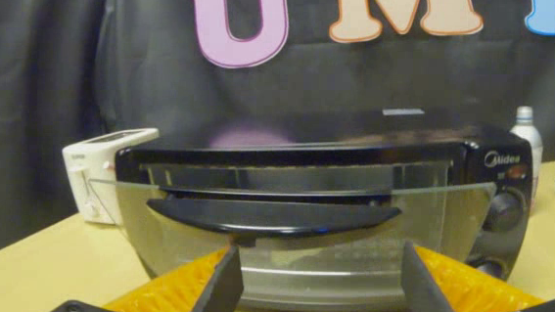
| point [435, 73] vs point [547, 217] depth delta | 24.1 centimetres |
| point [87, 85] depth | 83.0 centimetres |
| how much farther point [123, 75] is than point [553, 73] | 32.6 centimetres |
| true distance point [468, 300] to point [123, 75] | 96.8 centimetres |
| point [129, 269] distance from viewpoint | 38.8 centimetres |
